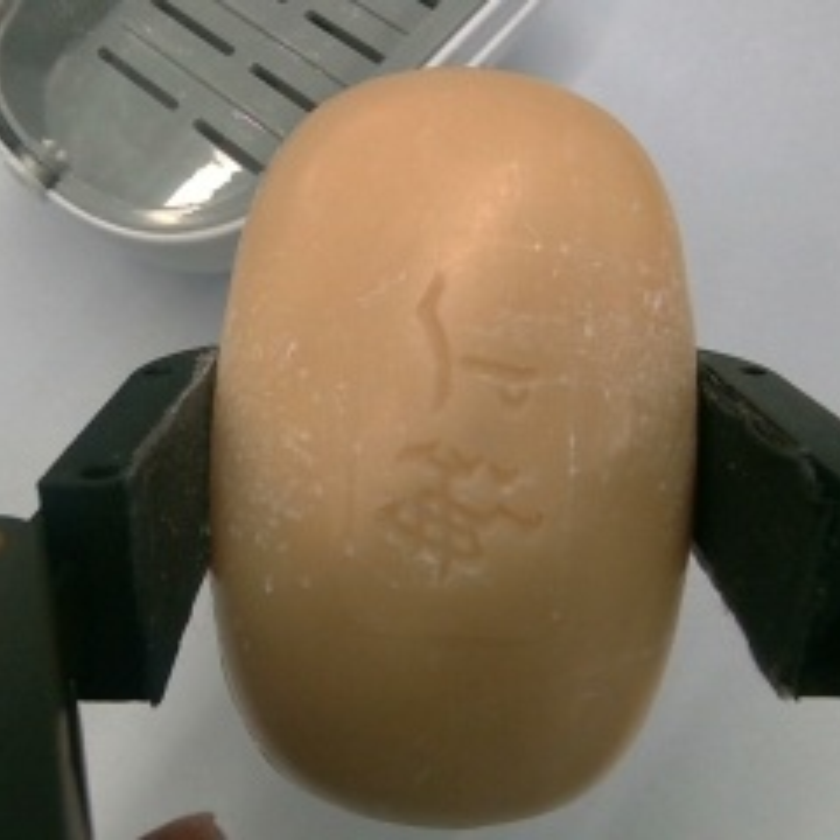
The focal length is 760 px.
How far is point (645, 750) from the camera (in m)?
0.177
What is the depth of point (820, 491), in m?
0.072
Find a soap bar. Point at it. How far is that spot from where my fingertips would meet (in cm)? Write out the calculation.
Where the fingertips would meet: at (432, 387), depth ≈ 10.8 cm
Soap bar: at (456, 393), depth ≈ 7.4 cm
Forward = object depth - fingertip depth = 7.4 - 10.8 = -3.4 cm
Right of the fingertips ≈ 0.1 cm
Down from the fingertips ≈ 0.2 cm
Straight-line distance = √(forward² + right² + down²) = √((-3.4)² + 0.1² + 0.2²) = 3.4 cm
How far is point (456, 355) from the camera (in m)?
0.074
